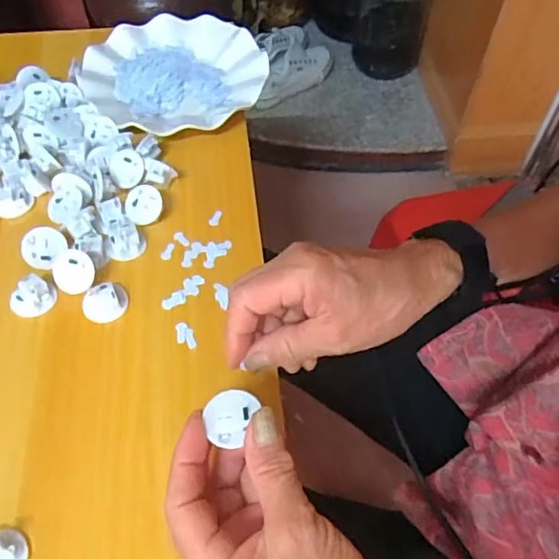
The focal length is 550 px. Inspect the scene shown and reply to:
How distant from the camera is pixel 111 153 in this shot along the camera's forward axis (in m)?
0.482

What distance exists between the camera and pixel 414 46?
128.9 centimetres

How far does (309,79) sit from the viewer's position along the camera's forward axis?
4.114 ft

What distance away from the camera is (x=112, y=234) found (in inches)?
17.55

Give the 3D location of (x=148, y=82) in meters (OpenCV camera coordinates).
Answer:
(-0.133, -0.200, 0.558)

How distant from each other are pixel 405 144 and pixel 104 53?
762mm

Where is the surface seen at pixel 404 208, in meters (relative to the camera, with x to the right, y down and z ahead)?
(0.185, -0.106, 0.813)

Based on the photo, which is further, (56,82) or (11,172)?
(56,82)

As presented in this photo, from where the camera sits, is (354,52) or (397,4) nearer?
(397,4)

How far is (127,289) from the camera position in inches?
16.69

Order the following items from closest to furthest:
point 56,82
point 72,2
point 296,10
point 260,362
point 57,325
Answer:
point 260,362 < point 57,325 < point 56,82 < point 72,2 < point 296,10

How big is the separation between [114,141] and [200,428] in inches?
11.66

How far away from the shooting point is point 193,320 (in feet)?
1.366

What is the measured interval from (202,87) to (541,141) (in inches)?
33.25

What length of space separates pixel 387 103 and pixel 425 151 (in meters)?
0.157

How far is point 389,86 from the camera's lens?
129.1 centimetres

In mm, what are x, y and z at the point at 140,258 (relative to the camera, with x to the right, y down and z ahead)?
(-112, -17, 442)

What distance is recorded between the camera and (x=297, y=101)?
1.227 meters

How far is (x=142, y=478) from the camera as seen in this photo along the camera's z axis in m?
0.349

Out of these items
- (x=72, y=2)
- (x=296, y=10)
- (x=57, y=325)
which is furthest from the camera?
(x=296, y=10)

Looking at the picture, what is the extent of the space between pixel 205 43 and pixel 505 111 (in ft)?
2.336

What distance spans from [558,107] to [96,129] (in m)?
0.938

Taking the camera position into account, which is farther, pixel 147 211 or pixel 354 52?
pixel 354 52
